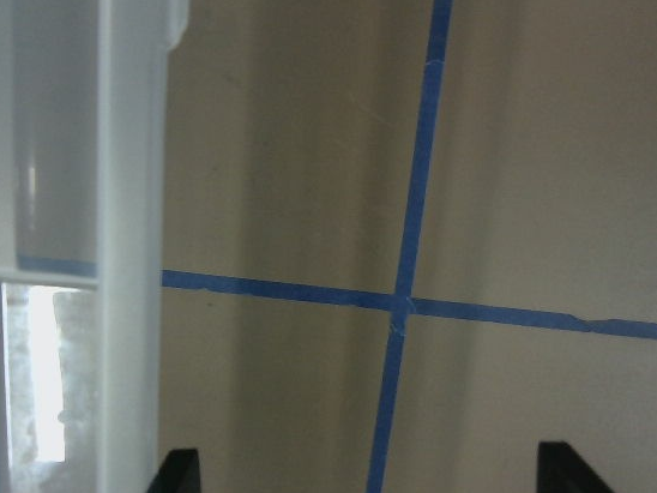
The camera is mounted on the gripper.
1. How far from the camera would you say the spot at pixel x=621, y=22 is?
roughly 0.297 m
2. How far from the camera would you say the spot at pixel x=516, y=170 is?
roughly 0.312 m
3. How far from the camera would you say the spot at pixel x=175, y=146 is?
roughly 0.306 m
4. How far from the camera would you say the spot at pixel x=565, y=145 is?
roughly 0.310 m
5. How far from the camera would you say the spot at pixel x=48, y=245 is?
roughly 0.314 m
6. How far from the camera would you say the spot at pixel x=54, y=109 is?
roughly 0.300 m
